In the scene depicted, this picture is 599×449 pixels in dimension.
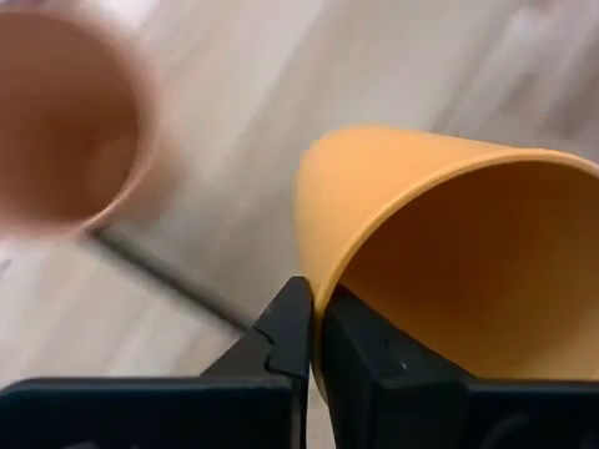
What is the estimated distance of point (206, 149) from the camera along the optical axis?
0.855 ft

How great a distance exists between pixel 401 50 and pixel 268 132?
0.108m

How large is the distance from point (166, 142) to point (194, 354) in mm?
230

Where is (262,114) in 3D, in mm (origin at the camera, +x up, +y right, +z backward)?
(73, -25, -267)

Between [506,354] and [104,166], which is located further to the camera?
[104,166]

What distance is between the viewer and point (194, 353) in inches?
15.62

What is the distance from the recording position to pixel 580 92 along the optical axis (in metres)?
0.458

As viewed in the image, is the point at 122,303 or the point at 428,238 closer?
the point at 428,238

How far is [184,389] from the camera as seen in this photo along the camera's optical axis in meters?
0.034

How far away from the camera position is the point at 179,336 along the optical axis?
0.395 metres

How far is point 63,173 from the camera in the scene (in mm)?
220

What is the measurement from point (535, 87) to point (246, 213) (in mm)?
377

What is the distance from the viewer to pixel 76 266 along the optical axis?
38.5 centimetres

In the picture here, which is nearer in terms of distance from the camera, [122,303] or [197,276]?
[197,276]

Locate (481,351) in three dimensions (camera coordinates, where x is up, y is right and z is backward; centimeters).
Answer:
(-4.0, 5.8, -13.0)

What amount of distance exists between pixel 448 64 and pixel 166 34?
193mm

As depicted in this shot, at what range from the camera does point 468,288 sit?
0.481 ft

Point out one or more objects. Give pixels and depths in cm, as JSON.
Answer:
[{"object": "yellow-orange cup", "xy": [479, 256], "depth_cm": 14.6}]
